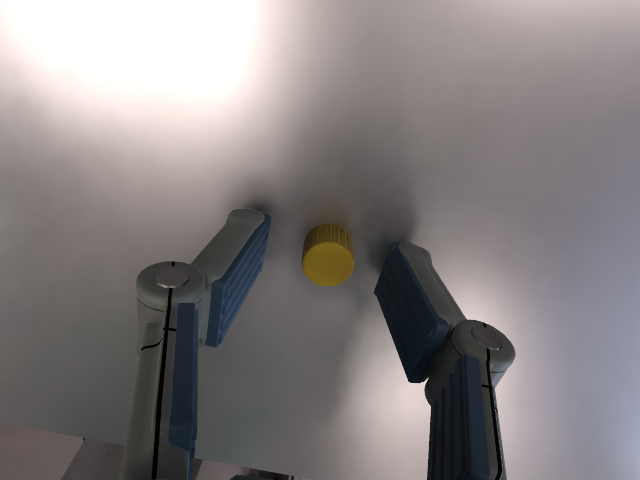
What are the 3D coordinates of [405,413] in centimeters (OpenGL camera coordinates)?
(4.1, -8.3, -18.4)

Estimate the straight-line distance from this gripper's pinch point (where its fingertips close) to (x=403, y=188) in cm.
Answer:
3.8

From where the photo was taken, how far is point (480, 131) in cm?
11.9

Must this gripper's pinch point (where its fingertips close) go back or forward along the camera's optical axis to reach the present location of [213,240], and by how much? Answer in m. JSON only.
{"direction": "back", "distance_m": 0.019}

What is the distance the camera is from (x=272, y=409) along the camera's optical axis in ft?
0.61

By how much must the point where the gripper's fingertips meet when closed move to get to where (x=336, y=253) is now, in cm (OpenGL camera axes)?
(0.4, 0.6, 0.1)

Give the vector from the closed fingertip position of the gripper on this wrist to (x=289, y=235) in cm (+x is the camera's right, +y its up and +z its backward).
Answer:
(-1.3, 1.2, -1.2)

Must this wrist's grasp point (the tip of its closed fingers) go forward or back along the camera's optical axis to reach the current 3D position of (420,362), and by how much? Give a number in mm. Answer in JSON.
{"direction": "back", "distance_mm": 24}

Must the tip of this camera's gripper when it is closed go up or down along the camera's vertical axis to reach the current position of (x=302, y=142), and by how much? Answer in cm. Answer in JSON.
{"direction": "up", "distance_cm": 4.1}

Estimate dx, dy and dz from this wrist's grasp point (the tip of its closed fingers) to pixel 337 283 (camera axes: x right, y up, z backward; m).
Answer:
(0.004, -0.005, -0.005)

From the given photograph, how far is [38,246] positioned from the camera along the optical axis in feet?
0.47

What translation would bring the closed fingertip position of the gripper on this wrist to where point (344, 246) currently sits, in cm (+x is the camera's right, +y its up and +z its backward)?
(0.6, 0.8, 0.1)

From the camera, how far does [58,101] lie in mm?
118

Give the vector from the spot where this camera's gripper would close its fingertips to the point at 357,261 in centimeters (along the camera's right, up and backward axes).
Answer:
(1.2, 0.2, -1.7)

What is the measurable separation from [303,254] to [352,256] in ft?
0.05

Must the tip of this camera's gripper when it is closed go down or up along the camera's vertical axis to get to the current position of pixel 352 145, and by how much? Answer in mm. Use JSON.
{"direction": "up", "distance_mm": 40}

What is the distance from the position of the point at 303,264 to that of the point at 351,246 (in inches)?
0.70

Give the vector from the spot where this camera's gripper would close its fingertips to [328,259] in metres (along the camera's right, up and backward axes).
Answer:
(0.001, 0.004, 0.000)

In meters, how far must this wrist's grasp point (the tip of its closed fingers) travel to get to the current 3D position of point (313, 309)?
0.03

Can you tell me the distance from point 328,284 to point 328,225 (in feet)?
0.07
